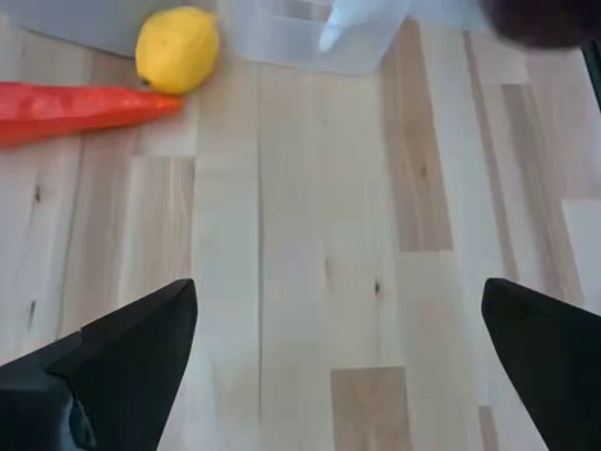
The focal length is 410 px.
From where the picture was taken, the spot at pixel [531, 248] is about 0.282 m away.
Looking through the camera, the spot at pixel [516, 405] is about 0.248 m away.
The straight-line distance between the spot at pixel [516, 405] and the spot at pixel [531, 248] is 0.105 m.
